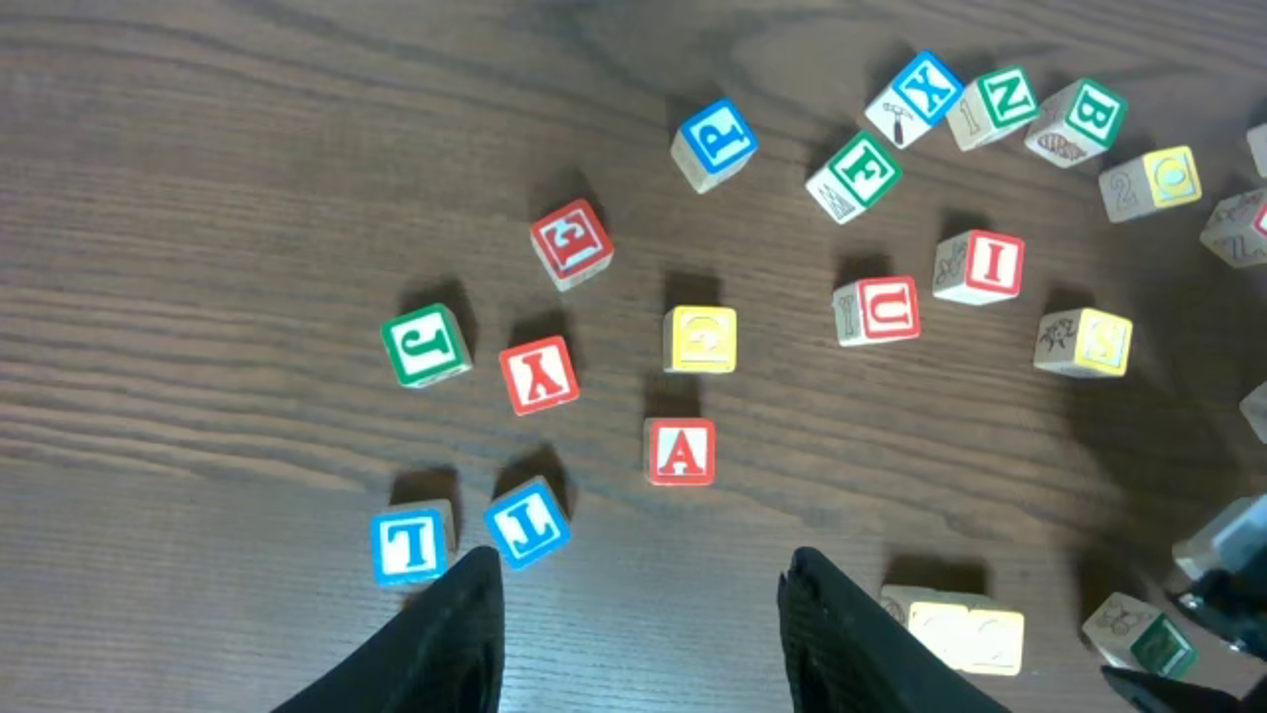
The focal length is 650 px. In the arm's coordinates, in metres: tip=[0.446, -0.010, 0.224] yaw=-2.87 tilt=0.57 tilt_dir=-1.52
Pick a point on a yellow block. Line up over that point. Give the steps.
Yellow block: at (705, 325)
Where the gripper would land: (570, 469)
Gap right in the image ≈ 0.061 m
Gap up in the image ≈ 0.069 m
Image right, in the arm's axes = (cos(yaw), sin(yaw)) = (cos(-2.87), sin(-2.87)) = (-0.963, -0.268)
Image up, in the arm's axes = (-sin(yaw), cos(yaw)) = (0.268, -0.963)
Move = gap right × image right + gap up × image up = 0.061 × (-0.963, -0.268) + 0.069 × (0.268, -0.963) = (-0.040, -0.083) m
Target = tip + move = (0.446, -0.010) + (-0.040, -0.083) = (0.406, -0.093) m
Length of the move = √((-0.040)² + (-0.083)²) = 0.092 m
Already lined up (within 0.02 m)? 0.092 ≥ 0.02, so no
